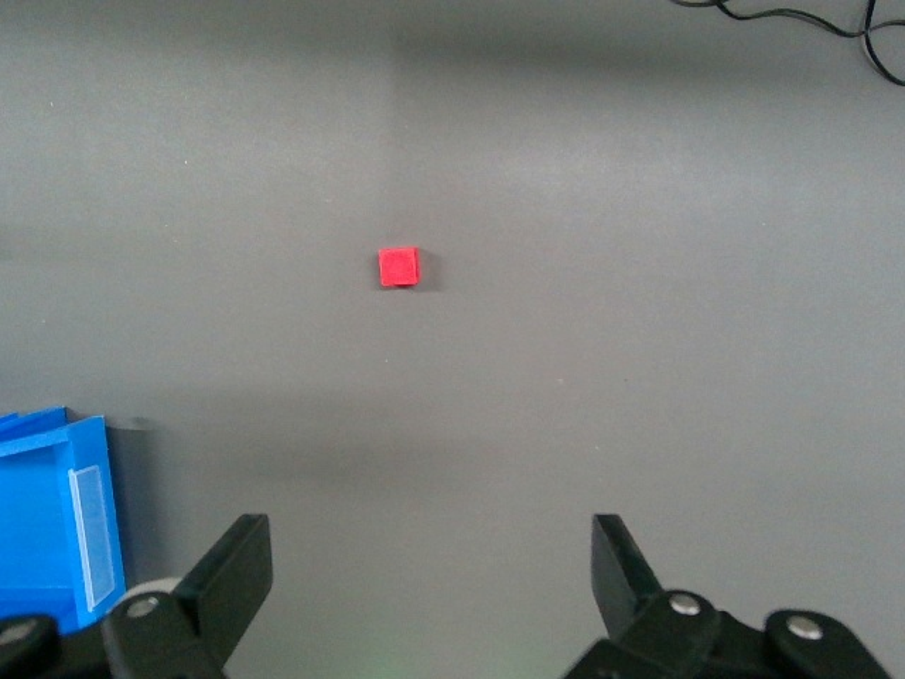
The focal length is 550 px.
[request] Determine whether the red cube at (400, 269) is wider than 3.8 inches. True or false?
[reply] False.
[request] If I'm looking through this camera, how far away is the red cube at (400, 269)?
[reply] ~0.567 meters.
